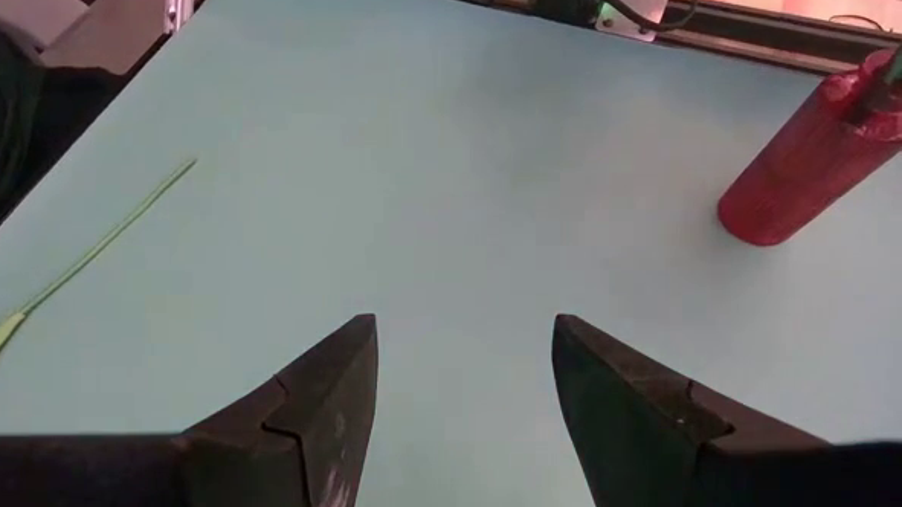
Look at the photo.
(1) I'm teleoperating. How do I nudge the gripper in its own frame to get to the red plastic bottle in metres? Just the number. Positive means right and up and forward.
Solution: (0.208, 0.023, 0.167)
